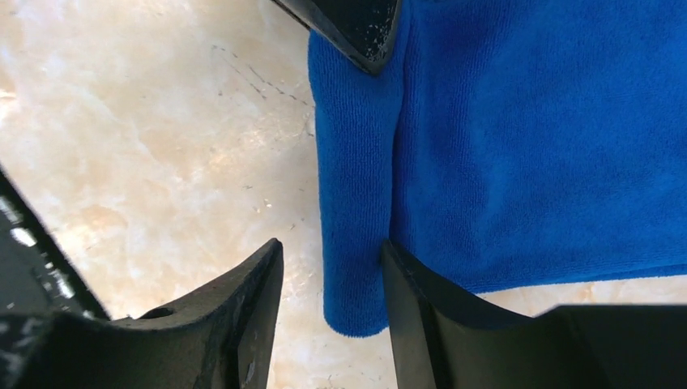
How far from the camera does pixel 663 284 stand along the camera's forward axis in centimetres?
20.1

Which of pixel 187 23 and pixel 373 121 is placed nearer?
pixel 373 121

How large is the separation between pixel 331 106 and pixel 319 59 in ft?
0.065

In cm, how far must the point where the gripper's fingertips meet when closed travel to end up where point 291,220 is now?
4.6

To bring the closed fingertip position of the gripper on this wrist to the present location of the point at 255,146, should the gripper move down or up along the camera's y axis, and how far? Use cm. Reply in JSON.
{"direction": "up", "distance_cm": 4.6}

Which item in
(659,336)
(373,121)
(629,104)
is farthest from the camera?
(629,104)

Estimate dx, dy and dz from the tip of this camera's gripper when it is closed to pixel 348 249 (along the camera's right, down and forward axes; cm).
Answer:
(0.6, 0.2, 0.3)

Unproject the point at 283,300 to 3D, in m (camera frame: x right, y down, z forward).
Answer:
(-0.034, 0.059, 0.198)

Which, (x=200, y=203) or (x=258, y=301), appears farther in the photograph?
(x=200, y=203)

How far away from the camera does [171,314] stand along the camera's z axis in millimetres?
71

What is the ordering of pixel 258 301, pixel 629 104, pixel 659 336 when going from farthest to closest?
1. pixel 629 104
2. pixel 258 301
3. pixel 659 336

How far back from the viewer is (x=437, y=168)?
16.8cm

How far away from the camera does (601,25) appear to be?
0.155m

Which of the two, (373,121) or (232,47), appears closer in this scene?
(373,121)

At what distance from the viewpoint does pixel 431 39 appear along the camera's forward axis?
0.502ft

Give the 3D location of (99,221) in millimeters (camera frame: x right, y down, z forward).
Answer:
(-131, 13, 185)

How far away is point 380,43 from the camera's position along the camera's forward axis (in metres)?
0.130

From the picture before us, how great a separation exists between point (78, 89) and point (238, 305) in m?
0.159

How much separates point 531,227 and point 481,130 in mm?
57

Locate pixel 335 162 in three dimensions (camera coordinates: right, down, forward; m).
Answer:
(-0.003, -0.014, 0.145)

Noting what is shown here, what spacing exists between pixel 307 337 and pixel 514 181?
14.2 cm

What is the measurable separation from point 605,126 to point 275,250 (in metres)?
0.164

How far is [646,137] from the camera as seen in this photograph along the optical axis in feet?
0.545

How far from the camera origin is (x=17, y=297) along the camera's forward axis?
0.628 ft

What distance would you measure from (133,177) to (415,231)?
5.78 inches

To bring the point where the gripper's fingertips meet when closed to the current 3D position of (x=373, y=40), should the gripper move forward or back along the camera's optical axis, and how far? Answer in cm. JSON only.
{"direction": "back", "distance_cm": 2.2}

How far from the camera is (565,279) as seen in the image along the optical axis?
0.181 meters
